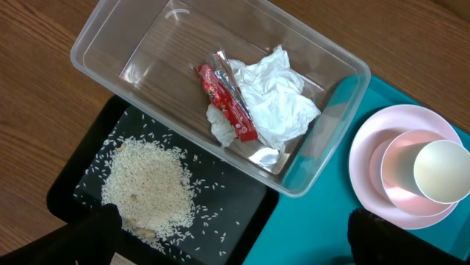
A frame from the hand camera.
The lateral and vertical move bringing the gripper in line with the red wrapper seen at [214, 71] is 29 mm to the left and 6 mm up.
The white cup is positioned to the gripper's right.
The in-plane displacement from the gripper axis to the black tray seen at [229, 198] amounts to 10 mm to the left and 176 mm down.
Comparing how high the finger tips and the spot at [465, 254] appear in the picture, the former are higher.
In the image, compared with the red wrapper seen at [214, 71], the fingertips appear lower.
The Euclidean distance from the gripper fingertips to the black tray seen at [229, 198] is 275 mm.
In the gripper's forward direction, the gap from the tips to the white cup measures 168 mm.
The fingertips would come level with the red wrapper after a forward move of 256 mm.
